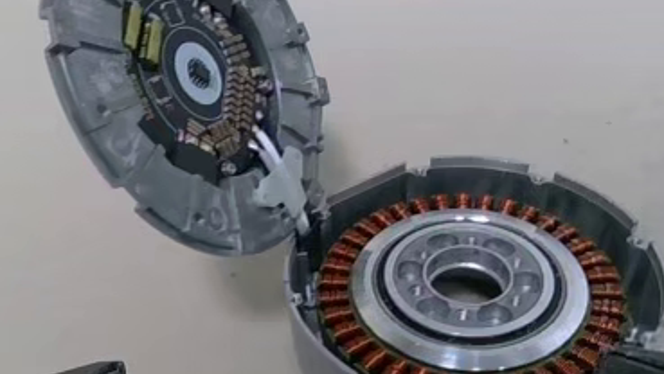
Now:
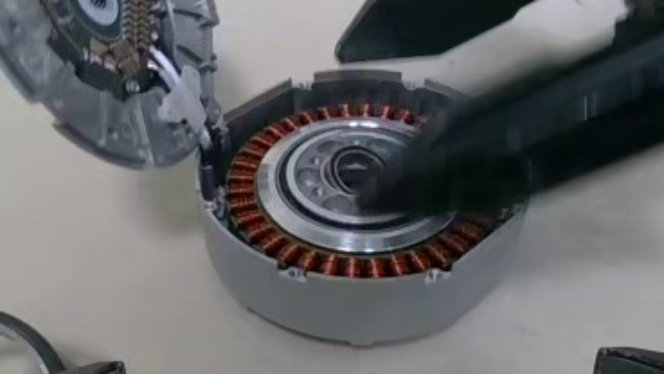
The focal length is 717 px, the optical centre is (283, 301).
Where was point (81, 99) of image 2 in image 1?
[170, 183]
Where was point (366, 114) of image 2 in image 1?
[484, 207]
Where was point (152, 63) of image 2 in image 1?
[252, 144]
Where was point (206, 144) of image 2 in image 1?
[303, 229]
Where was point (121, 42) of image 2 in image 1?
[221, 122]
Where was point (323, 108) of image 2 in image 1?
[437, 197]
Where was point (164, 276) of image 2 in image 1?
[248, 372]
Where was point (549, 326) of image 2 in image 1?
out of view
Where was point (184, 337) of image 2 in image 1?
out of view
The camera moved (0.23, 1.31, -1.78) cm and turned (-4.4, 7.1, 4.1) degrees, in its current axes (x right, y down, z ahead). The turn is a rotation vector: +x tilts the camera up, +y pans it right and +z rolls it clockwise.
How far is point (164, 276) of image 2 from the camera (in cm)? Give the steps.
Same point in image 1: (248, 372)
Lens distortion: small
Corrected for the turn = (248, 372) rotated by (4.4, -7.1, -4.1) degrees = (162, 323)
Disparity in y = 323 - 276 = 47 px
Pixels from centre = 323 - 301 = 22 px
Depth = (focal length · move down - pixels from centre · move ahead) / disparity = (717 · 1.31 - 22 · (-1.78)) / 47 = (939.27 - (-39.16)) / 47 = 978.43 / 47 = 20.8 cm
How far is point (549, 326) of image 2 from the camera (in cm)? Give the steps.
Same point in image 1: out of view, so can't triangulate
Depth by eye ≈ 19.4 cm
